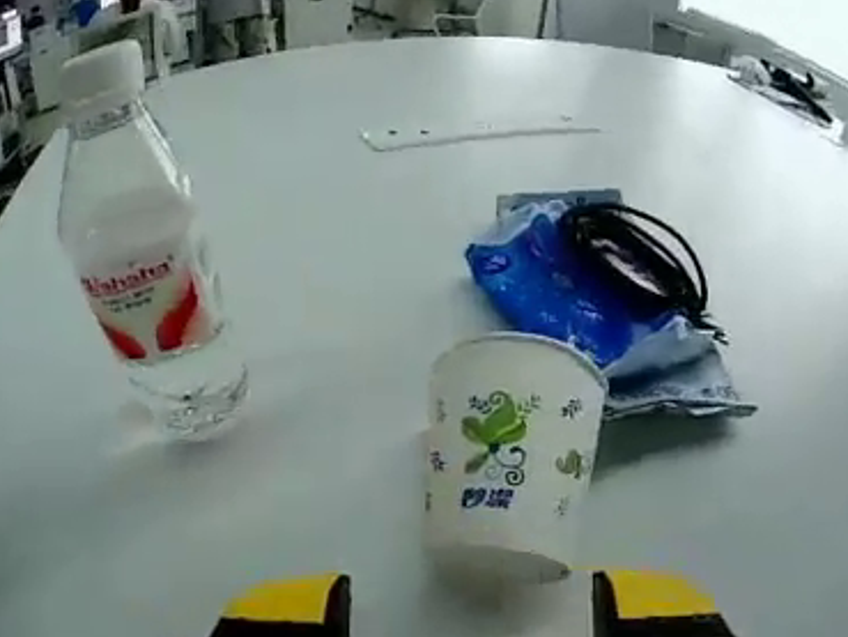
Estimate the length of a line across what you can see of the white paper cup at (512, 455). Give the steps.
Physical size ≈ 6.0 cm
Endpoints: (428, 441), (591, 468)
Size in pixels = √((591 − 428)² + (468 − 441)²) = 165 px
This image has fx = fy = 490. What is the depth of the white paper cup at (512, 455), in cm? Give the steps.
Distance = focal length × physical size / size in pixels = 490 × 6.0 / 165 = 17.8 cm
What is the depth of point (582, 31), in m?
1.414
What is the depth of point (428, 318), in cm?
28.1
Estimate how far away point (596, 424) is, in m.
0.184
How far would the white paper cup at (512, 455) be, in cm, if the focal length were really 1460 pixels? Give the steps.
Distance = focal length × physical size / size in pixels = 1460 × 6.0 / 165 = 53.1 cm
